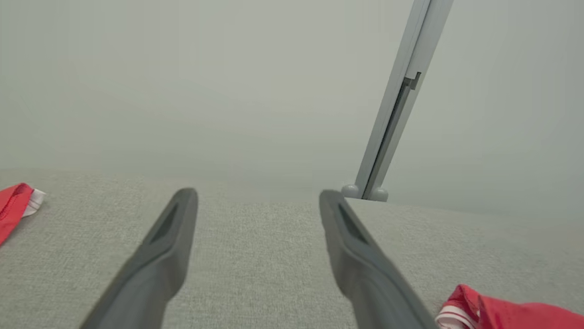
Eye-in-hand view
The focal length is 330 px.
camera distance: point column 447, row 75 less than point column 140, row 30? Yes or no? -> No
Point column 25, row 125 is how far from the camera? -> About 629 millimetres.
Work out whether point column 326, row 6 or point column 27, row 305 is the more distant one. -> Point column 326, row 6 is further away.
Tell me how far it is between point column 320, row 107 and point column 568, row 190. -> roughly 651 millimetres
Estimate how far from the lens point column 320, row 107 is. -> The camera is 671 millimetres from point column 320, row 107.
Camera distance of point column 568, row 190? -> I'd say 811 millimetres.
